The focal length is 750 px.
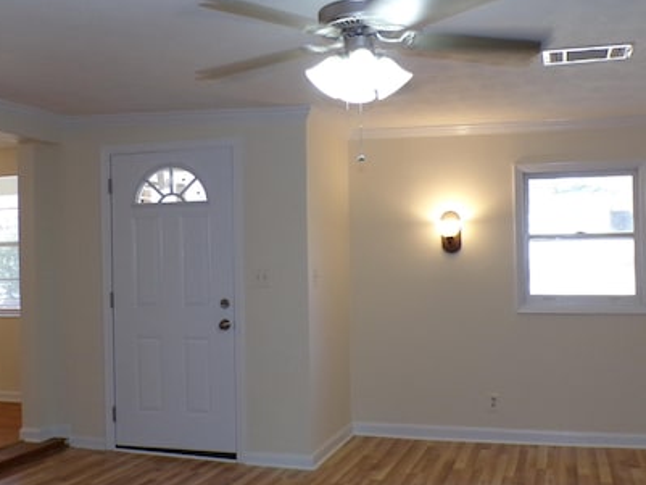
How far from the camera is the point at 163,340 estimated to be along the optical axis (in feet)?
17.0

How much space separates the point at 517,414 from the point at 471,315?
0.81 m

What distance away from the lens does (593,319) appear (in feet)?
17.6

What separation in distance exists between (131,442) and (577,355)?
326 centimetres

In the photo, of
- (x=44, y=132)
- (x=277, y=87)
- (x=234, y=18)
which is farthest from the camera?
(x=44, y=132)

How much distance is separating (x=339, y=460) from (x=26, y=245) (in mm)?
2689

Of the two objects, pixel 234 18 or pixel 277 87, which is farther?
pixel 277 87

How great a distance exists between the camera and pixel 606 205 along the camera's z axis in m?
5.44

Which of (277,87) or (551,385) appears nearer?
(277,87)

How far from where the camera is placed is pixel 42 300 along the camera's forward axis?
210 inches

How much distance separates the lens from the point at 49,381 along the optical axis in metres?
5.36

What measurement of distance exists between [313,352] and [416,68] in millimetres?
2003

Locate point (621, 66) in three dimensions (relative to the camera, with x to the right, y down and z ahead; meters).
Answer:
(1.56, -0.92, 3.95)

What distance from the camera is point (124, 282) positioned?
5.27 metres

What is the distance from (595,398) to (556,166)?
1.70 meters

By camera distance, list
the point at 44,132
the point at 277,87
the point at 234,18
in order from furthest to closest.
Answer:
1. the point at 44,132
2. the point at 277,87
3. the point at 234,18

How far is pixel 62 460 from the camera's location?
5053mm

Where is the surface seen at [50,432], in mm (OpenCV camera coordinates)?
(-1954, 1366, 5323)

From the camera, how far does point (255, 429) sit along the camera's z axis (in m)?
4.96

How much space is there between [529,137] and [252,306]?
7.76 feet

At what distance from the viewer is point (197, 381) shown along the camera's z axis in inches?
200

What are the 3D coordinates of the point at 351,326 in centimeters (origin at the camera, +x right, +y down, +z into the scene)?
(23, 65, 578)

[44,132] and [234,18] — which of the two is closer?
[234,18]
